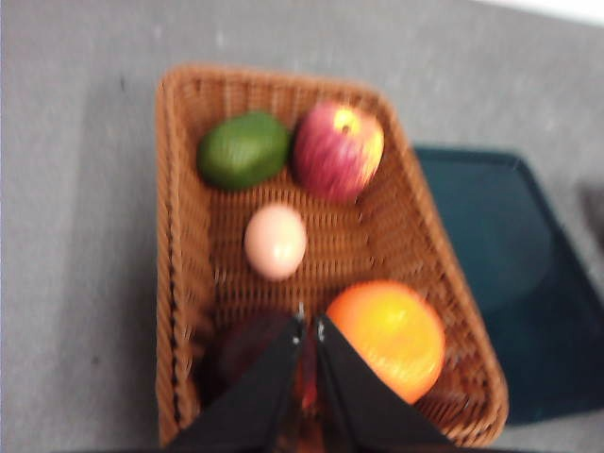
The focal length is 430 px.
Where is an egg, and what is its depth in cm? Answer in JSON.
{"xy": [276, 231], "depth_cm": 29.5}
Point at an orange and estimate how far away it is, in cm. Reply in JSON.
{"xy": [391, 326], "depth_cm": 25.5}
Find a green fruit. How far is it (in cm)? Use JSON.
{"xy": [243, 151], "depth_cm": 30.9}
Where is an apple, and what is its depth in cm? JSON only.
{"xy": [338, 148], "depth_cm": 31.6}
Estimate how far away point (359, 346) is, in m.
0.248
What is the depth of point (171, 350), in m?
0.221
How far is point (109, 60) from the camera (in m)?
0.401
